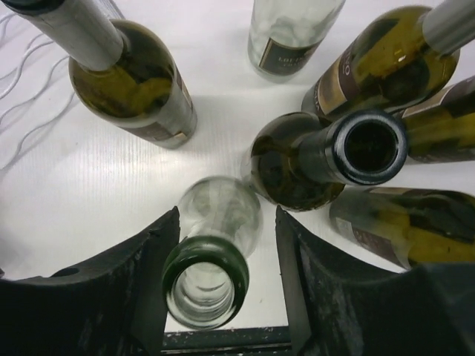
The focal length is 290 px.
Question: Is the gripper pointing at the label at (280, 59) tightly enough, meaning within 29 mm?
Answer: No

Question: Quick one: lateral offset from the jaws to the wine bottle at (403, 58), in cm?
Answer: 12.0 cm right

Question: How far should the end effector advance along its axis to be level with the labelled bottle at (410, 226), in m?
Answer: 0.038 m

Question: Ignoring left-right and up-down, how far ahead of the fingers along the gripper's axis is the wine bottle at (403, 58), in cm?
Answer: 11.0 cm

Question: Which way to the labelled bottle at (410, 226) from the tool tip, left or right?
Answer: Right

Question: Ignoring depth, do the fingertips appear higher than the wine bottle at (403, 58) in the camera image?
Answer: No

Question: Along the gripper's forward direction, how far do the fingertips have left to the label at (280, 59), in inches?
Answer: 8.9 in

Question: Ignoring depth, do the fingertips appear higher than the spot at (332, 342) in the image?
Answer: Yes

